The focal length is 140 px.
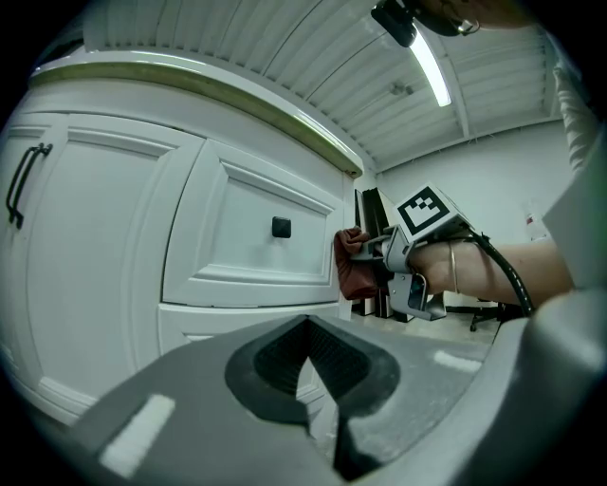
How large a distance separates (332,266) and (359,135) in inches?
108.26

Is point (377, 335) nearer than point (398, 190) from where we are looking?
Yes

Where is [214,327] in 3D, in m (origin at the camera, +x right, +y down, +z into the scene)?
(-0.111, 0.106, 0.146)

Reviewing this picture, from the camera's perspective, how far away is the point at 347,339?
0.230ft

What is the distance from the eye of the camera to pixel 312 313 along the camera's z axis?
24.0cm

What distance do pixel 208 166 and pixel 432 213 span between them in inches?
11.50

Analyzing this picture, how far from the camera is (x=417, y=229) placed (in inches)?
5.57

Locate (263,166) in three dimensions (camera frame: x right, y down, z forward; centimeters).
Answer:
(-6.5, -12.4, 21.0)

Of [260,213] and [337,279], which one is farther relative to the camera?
[337,279]

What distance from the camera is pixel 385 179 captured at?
2494 mm

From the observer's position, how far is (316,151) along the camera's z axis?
29.2 cm

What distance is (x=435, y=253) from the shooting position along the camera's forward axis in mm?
134

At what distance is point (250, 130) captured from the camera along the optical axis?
20.4 centimetres

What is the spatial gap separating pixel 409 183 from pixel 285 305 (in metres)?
2.96

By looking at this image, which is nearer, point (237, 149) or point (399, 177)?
point (237, 149)

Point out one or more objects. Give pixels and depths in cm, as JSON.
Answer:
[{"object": "cloth", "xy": [357, 266], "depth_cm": 25.6}]

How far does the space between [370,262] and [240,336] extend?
22.0 centimetres

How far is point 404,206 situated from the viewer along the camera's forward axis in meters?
0.17
